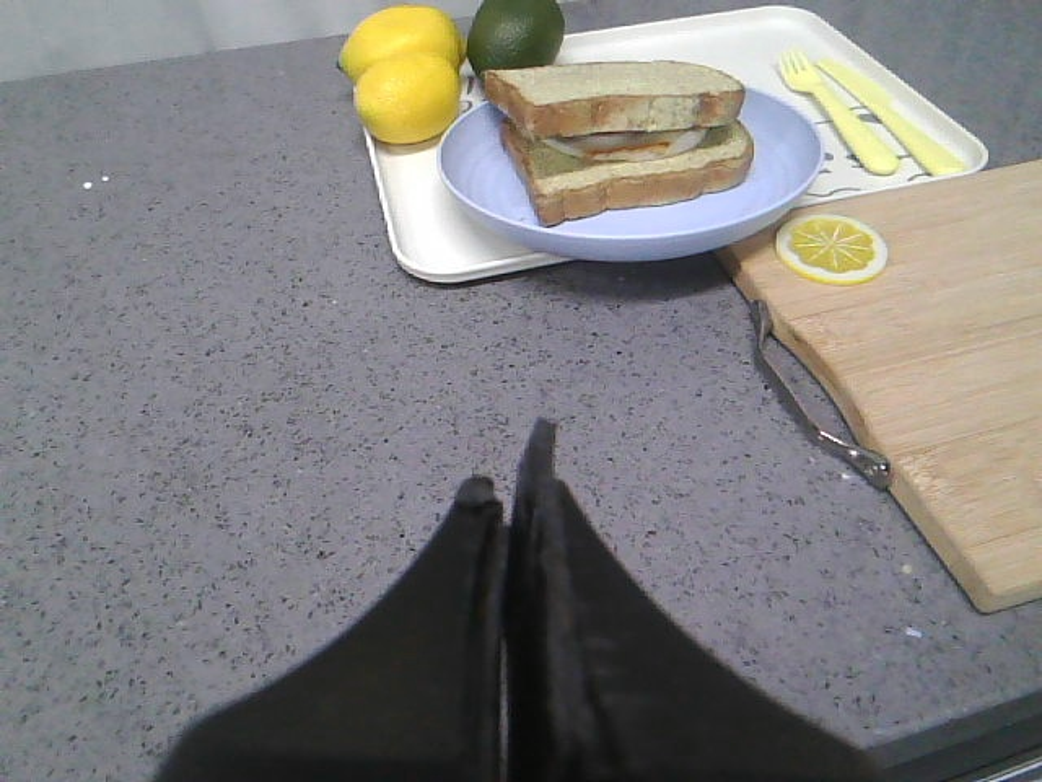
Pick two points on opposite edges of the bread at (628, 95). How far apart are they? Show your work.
Actual size ≈ 14.3 cm
Endpoints: (496, 104), (743, 89)
Size in pixels = √((743 − 496)² + (104 − 89)²) = 247 px
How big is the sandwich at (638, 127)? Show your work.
Actual size ≈ 13.8 cm
Endpoints: (507, 150), (739, 111)
Size in pixels = √((739 − 507)² + (150 − 111)²) = 235 px
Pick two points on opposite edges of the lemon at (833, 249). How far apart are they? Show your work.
Actual size ≈ 5.8 cm
Endpoints: (775, 245), (887, 253)
Size in pixels = √((887 − 775)² + (253 − 245)²) = 112 px
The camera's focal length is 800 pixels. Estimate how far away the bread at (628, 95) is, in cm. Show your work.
Depth = focal length × actual size / size in pixels = 800 × 14.3 / 247 = 46.3 cm
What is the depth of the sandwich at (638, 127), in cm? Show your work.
Depth = focal length × actual size / size in pixels = 800 × 13.8 / 235 = 47.0 cm
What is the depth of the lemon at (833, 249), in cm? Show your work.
Depth = focal length × actual size / size in pixels = 800 × 5.8 / 112 = 41.4 cm
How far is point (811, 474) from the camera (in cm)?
35.0
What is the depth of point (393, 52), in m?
0.543
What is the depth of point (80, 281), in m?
0.466
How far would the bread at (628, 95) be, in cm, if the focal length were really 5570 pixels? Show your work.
Depth = focal length × actual size / size in pixels = 5570 × 14.3 / 247 = 322.5 cm
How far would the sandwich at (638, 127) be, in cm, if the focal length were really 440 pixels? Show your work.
Depth = focal length × actual size / size in pixels = 440 × 13.8 / 235 = 25.8 cm
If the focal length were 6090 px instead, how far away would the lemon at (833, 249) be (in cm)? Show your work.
Depth = focal length × actual size / size in pixels = 6090 × 5.8 / 112 = 315.4 cm
